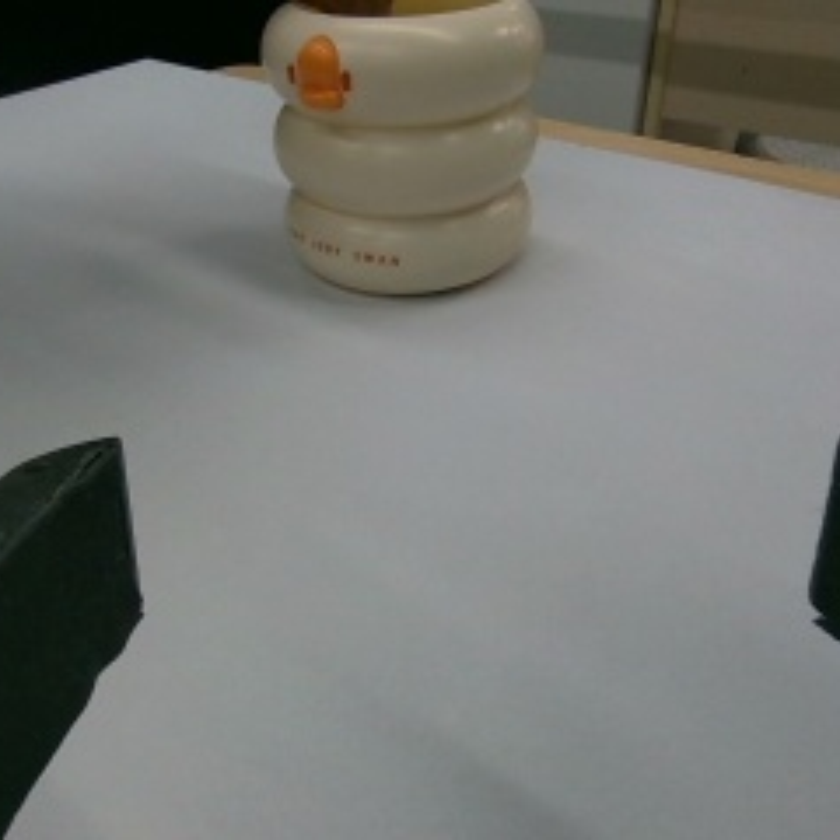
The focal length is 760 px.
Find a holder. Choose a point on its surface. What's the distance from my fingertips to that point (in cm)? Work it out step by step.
Where the fingertips would meet: pixel (467, 478), depth ≈ 11.2 cm
Holder: pixel (404, 141), depth ≈ 26.1 cm
Forward = object depth - fingertip depth = 26.1 - 11.2 = 14.9 cm
Right of the fingertips ≈ -1.0 cm
Down from the fingertips ≈ -10.5 cm
Straight-line distance = √(forward² + right² + down²) = √(14.9² + (-1.0)² + (-10.5)²) = 18.3 cm
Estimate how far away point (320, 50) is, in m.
0.244
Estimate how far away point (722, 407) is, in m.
0.240
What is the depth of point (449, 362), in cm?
26.5
